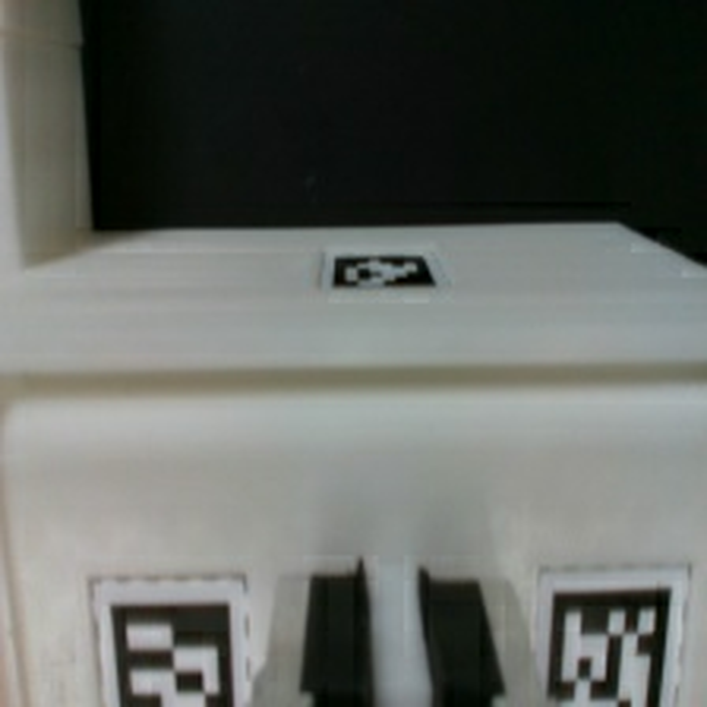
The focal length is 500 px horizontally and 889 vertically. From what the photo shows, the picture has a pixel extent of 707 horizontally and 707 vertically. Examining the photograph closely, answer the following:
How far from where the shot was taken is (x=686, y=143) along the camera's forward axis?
0.415ft

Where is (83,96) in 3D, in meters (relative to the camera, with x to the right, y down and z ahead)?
(-0.067, -0.034, 0.122)

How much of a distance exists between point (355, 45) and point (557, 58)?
0.050m

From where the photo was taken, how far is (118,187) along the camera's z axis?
0.125m

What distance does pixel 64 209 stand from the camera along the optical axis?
0.117 m

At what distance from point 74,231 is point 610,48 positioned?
133 mm

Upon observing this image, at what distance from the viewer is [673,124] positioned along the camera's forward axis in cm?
12.6

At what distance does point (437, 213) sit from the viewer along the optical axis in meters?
0.128

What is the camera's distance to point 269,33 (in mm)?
121

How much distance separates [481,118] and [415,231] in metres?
0.023

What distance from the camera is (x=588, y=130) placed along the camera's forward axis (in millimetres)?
126

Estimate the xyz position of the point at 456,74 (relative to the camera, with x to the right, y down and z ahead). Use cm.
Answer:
(2.4, -3.8, 12.3)

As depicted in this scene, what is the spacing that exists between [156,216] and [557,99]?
0.102 metres

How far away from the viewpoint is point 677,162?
0.127 metres

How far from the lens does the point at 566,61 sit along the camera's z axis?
12.3 cm

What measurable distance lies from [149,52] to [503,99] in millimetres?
87

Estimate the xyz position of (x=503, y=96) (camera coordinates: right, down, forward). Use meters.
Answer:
(0.036, -0.035, 0.124)

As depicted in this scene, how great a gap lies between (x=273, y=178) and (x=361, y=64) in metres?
0.027
